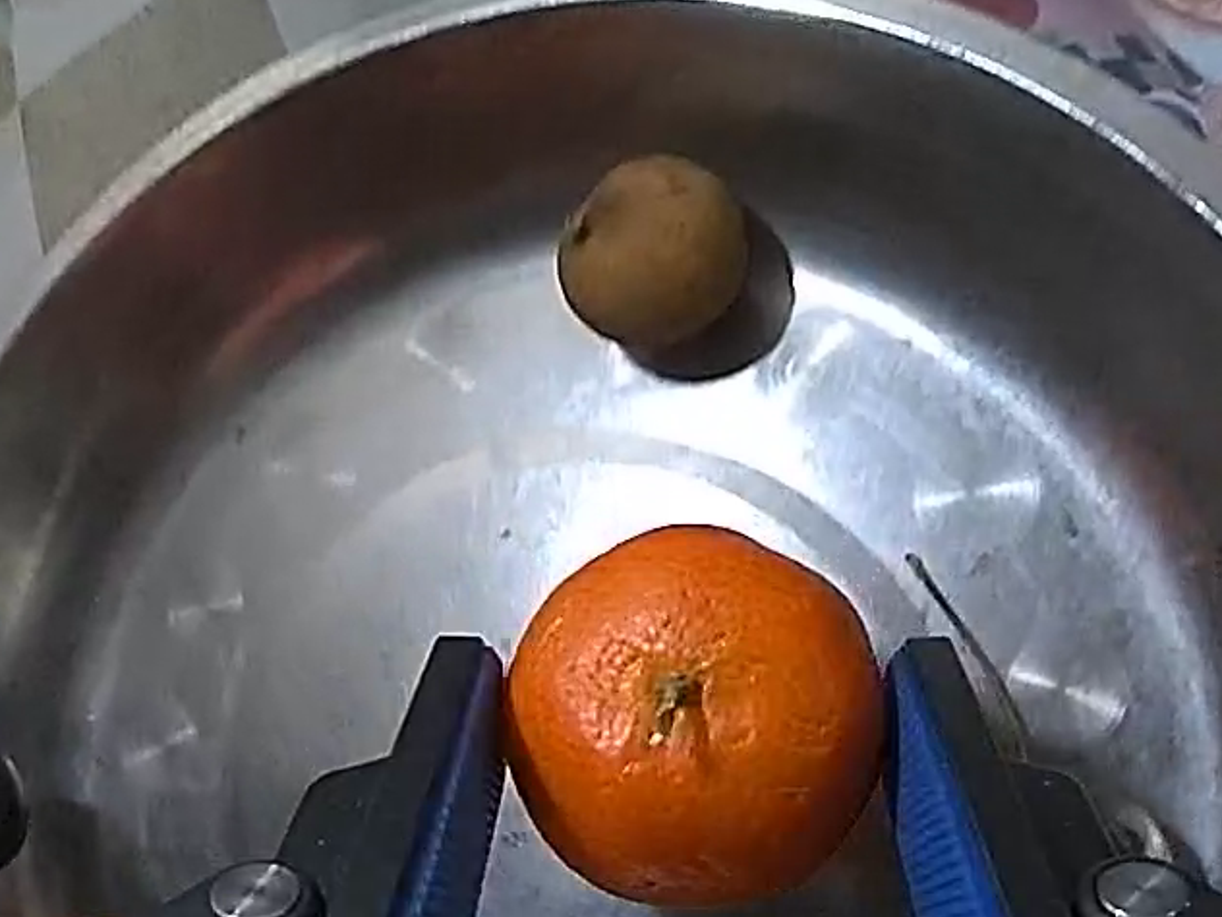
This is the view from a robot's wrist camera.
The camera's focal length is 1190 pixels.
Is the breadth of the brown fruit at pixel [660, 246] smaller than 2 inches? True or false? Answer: true
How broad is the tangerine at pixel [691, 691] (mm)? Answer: Maybe 37 millimetres.
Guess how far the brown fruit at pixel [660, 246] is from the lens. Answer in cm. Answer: Its depth is about 15.9 centimetres.
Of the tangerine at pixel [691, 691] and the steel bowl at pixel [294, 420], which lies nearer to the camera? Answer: Looks like the tangerine.
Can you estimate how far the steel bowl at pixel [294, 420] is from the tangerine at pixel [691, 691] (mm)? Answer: I get 107 millimetres.
